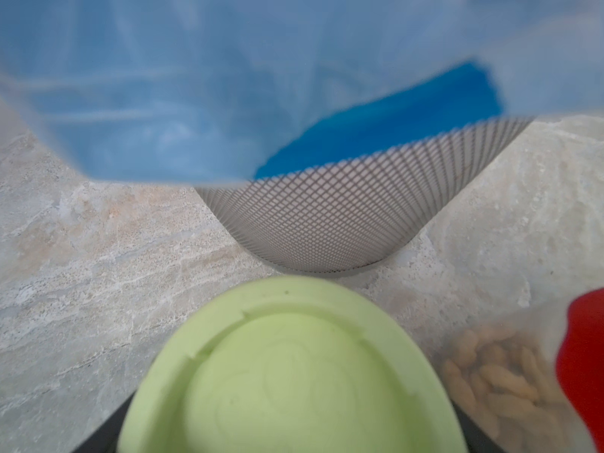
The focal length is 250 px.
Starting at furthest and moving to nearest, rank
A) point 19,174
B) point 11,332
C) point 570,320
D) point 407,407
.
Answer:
1. point 19,174
2. point 11,332
3. point 570,320
4. point 407,407

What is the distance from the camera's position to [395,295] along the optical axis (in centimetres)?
20.5

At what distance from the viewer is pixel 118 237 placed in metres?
0.234

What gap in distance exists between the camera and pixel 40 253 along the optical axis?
22.9 cm

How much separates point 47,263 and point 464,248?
0.372 metres

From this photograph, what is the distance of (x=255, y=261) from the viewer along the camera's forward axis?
0.220m

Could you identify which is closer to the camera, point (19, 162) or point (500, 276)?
point (500, 276)

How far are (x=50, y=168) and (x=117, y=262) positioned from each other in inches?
6.08

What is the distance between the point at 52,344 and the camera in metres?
0.196

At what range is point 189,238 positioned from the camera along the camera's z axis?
0.232m

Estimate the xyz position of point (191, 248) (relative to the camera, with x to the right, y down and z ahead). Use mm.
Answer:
(-101, 19, 228)

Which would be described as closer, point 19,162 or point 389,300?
point 389,300

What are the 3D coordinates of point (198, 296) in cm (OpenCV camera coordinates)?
(-8.6, 5.5, 20.9)

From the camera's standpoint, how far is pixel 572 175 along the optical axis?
0.249m

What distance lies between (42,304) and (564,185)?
0.477 m

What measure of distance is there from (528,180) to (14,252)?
491mm

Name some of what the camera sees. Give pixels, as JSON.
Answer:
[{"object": "green lid", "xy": [285, 377]}]

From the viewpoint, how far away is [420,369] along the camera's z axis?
2.53 inches
